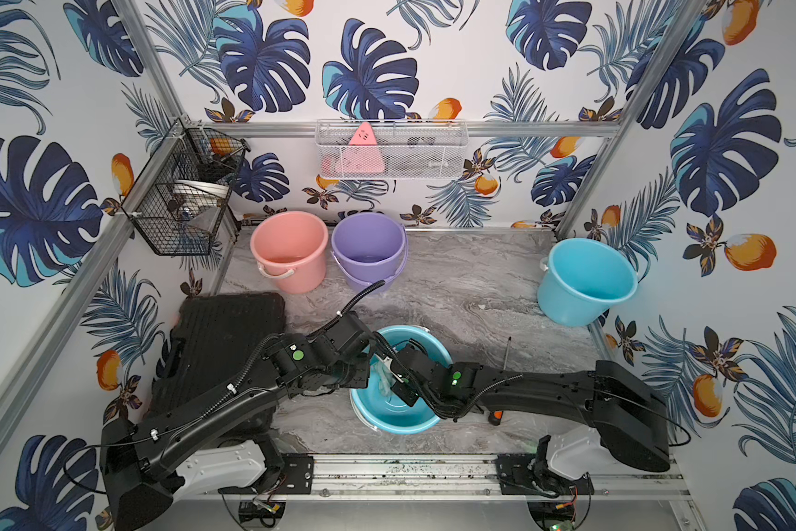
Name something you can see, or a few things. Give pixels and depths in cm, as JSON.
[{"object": "pink plastic bucket", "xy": [292, 240], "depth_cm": 108.2}, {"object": "purple plastic bucket", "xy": [379, 242], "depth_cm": 110.0}, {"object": "aluminium base rail", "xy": [336, 477], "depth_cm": 77.1}, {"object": "black ribbed case", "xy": [215, 337], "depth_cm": 89.3}]
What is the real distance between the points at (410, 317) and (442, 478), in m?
0.411
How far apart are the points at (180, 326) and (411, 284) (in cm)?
66.4
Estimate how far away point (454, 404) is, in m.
0.584
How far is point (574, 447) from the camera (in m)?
0.572
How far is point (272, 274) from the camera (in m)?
0.975
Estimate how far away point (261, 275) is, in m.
0.970
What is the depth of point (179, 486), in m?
0.467
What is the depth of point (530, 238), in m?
1.221
